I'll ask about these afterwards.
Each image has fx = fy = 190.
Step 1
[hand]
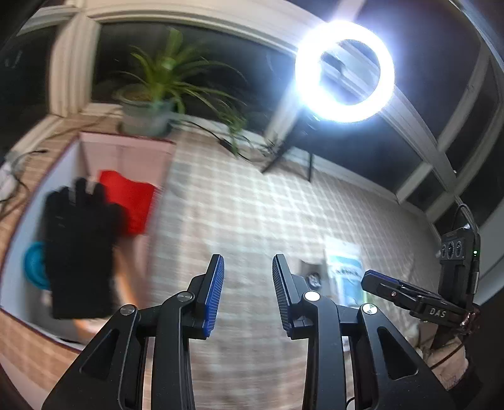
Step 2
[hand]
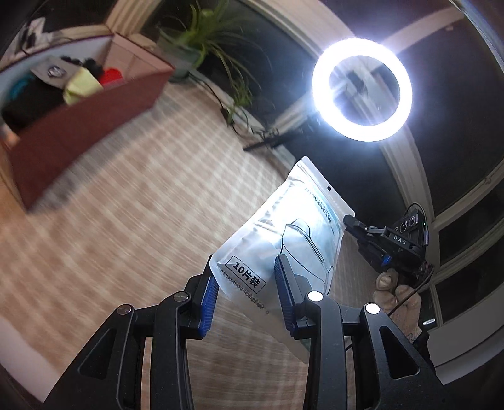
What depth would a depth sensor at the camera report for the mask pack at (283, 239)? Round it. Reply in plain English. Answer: From the lens, the mask pack at (283, 239) is about 15cm away.
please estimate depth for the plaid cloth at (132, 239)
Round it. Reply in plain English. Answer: Looking through the camera, the plaid cloth at (132, 239) is about 20cm away.
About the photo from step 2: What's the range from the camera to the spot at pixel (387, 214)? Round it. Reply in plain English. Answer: Looking through the camera, the spot at pixel (387, 214) is about 75cm away.
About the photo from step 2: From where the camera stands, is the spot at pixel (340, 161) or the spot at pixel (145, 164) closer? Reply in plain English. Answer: Measured from the camera, the closer of the spot at pixel (340, 161) and the spot at pixel (145, 164) is the spot at pixel (145, 164).
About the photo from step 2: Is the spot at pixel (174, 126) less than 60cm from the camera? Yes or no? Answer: Yes.
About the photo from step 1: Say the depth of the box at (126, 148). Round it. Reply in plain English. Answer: Relative to the camera, the box at (126, 148) sits at a depth of 27cm.
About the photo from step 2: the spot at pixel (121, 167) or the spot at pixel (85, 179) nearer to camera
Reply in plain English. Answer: Between the spot at pixel (121, 167) and the spot at pixel (85, 179), the lens is nearest to the spot at pixel (85, 179).
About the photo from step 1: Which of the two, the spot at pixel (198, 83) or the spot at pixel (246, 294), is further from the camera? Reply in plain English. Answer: Measured from the camera, the farther of the spot at pixel (198, 83) and the spot at pixel (246, 294) is the spot at pixel (198, 83).
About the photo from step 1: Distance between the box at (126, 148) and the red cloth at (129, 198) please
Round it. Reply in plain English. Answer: The straight-line distance between the box at (126, 148) and the red cloth at (129, 198) is 10cm.
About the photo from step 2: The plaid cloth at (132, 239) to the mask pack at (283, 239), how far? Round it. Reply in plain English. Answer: In the real scene, the plaid cloth at (132, 239) and the mask pack at (283, 239) are separated by 17cm, point to point.
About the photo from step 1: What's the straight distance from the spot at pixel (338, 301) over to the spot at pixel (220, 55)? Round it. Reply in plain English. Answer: Measured point to point, the spot at pixel (338, 301) and the spot at pixel (220, 55) are 65cm apart.
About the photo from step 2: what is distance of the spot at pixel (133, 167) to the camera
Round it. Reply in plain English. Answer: Seen from the camera, the spot at pixel (133, 167) lies at a depth of 24cm.
